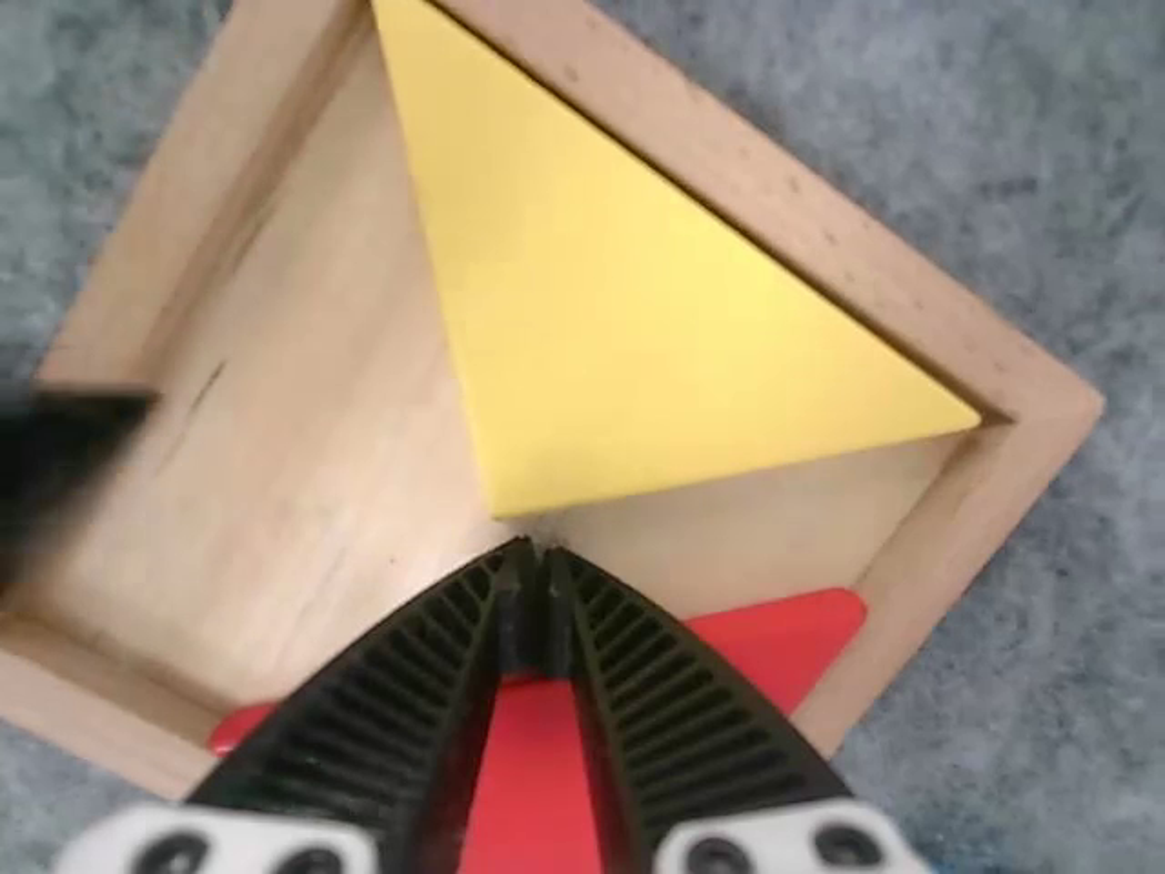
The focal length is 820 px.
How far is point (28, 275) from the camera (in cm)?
11.0
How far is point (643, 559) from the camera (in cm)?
12.5
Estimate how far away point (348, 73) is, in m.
0.107
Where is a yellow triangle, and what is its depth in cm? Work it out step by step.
Position in the image: (638, 354)
Edge pixels: (481, 471), (686, 197)
Size in the image = √((686 − 481)² + (471 − 197)²) = 342 px
Real size ≈ 4.6 cm
Distance from the camera = focal length × real size / size in the image = 820 × 4.6 / 342 = 11.0 cm
